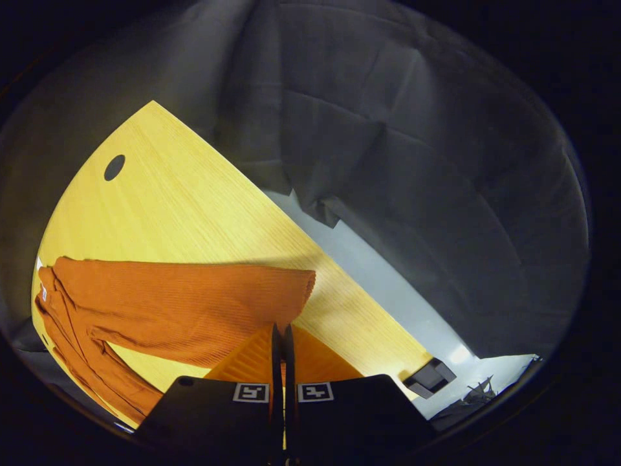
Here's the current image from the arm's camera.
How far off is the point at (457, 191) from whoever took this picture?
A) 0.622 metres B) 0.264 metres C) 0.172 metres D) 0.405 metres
D
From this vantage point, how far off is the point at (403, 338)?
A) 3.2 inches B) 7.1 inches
B
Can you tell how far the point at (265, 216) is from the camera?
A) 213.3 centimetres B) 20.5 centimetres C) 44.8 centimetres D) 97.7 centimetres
B
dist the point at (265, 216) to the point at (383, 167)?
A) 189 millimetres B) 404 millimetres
B
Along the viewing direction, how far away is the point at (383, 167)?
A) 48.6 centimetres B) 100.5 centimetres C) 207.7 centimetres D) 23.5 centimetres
A
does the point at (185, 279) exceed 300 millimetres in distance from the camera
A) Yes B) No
B
